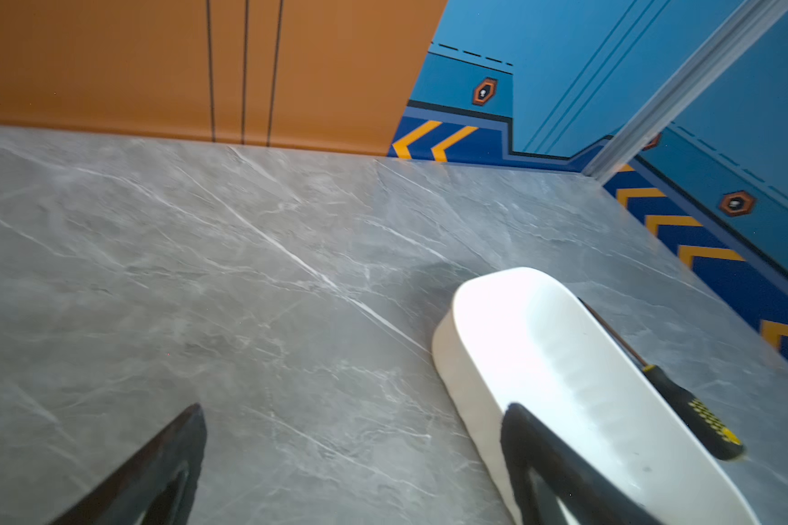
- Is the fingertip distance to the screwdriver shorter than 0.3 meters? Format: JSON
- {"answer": false}
